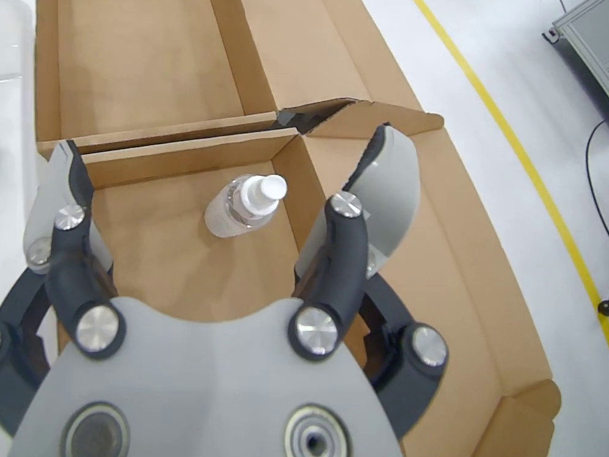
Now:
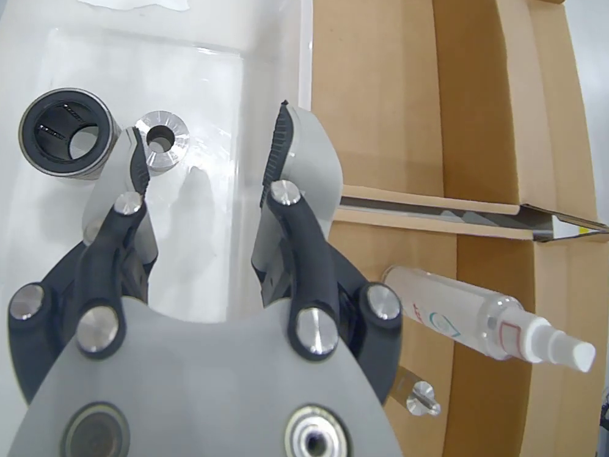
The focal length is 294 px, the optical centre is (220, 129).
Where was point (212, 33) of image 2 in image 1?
[2, 63]
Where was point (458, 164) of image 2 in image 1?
[248, 102]
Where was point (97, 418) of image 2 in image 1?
on the gripper
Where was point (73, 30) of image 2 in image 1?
out of view
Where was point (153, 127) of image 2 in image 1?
out of view
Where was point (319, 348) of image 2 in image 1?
on the gripper
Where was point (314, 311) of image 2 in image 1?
on the gripper
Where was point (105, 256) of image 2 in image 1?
on the gripper
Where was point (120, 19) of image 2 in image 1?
out of view
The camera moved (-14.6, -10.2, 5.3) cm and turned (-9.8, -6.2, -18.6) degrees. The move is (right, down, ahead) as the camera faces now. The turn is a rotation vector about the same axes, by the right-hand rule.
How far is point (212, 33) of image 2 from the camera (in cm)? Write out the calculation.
Same point in image 1: (2, 63)
Lens distortion: small
Corrected for the turn = (2, 63) rotated by (9.8, 6.2, 18.6) degrees = (73, -48)
Parallax in x = 73 - 212 = -139 px
Pixels from centre = 73 - 220 = -147 px
Depth = (focal length * move right - pixels from centre * move ahead) / parallax = (294 * (-14.6) - (-147) * 5.3) / (-139) = (-4292.4 - (-779.1)) / (-139) = -3513.3 / (-139) = 25.3 cm
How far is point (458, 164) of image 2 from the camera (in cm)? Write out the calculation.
Same point in image 1: (248, 102)
Lens distortion: too large to triangulate
Depth ≈ 26.9 cm
